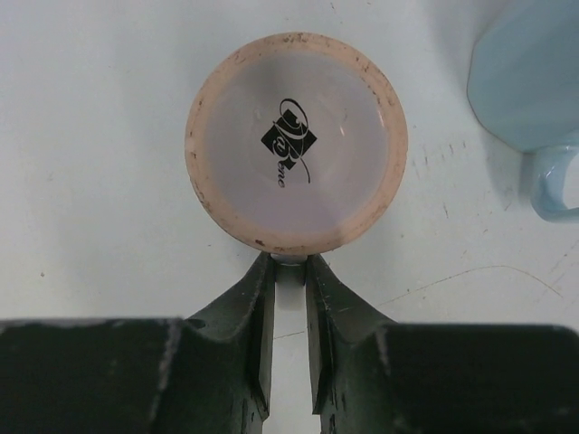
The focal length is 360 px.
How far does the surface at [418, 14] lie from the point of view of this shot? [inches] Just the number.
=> 7.5
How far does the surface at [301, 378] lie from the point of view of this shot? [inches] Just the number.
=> 7.9
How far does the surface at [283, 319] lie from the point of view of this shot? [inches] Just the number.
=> 7.9
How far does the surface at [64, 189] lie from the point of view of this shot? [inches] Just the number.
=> 8.1
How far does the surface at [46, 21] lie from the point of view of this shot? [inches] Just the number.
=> 8.0
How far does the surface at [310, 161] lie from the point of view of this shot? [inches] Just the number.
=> 4.5
